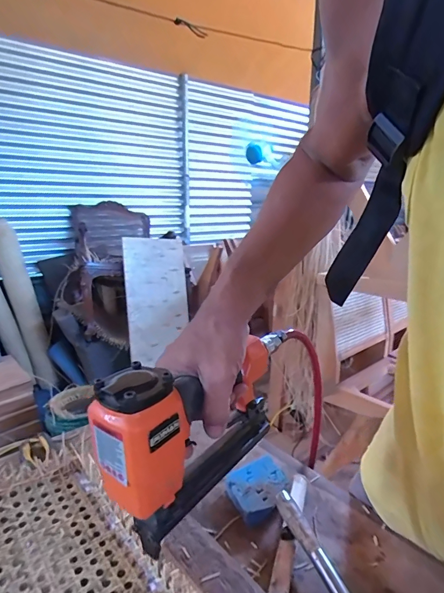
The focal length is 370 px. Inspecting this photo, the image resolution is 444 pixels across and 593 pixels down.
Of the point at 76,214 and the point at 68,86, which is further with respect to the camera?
the point at 76,214

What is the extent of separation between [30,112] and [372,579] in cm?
251.5

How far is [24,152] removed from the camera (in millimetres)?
2153

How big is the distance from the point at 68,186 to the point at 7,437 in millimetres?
1546

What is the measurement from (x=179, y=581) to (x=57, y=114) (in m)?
2.554

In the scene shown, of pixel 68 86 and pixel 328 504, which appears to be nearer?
pixel 328 504

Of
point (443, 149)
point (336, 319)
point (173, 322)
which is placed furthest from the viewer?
point (173, 322)

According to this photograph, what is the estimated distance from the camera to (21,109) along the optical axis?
2.068 meters

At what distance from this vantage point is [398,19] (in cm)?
18.0

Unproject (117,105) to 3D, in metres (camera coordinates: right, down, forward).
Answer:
(-0.719, -1.314, 2.553)

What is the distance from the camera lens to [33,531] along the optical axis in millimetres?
369

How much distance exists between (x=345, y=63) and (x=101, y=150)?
2657mm

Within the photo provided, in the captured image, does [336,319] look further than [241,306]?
Yes

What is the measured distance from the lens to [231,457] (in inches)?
15.82

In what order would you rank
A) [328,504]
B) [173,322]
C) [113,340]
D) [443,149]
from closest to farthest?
[443,149]
[328,504]
[113,340]
[173,322]

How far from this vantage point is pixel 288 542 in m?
0.473

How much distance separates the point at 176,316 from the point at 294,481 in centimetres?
180.9

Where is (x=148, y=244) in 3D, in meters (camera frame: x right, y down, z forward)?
(-0.424, -0.298, 2.130)

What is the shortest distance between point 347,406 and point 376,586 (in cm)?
106.8

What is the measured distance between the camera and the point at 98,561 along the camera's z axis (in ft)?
1.132

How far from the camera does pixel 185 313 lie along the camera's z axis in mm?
2372

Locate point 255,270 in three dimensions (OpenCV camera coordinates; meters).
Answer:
(0.033, -0.026, 0.374)

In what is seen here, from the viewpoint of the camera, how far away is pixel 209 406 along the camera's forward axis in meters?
0.330
